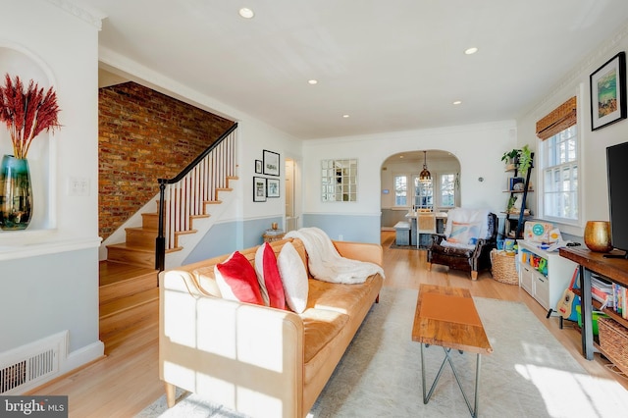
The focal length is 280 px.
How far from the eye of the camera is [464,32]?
2.38 meters

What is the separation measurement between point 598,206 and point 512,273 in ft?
5.13

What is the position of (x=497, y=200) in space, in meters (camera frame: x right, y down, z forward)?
(3.49, -0.16, 5.24)

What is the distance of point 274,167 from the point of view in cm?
552

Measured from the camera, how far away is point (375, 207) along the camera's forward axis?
619 cm

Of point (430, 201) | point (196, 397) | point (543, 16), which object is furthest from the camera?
point (430, 201)

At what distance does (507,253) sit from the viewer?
4051 millimetres

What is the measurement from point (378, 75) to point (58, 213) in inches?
128

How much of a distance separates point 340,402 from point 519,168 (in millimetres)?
4632

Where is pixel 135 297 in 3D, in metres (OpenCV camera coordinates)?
(-1.86, 0.93, 2.89)

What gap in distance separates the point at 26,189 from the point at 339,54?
8.88 ft

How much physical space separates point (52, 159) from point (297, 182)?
16.5 ft

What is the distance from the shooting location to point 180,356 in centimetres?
152

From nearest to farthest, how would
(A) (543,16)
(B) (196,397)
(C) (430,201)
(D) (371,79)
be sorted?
(B) (196,397) → (A) (543,16) → (D) (371,79) → (C) (430,201)

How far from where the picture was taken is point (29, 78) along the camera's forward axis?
1.87 m

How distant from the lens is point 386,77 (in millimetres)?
3242

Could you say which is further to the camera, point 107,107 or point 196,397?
point 107,107

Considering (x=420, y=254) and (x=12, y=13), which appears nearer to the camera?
(x=12, y=13)

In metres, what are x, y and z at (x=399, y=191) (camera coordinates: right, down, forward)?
(3.34, -0.67, 10.75)

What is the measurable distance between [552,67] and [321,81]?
2.58m

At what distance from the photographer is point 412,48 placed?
2635 millimetres

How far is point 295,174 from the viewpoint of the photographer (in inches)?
265
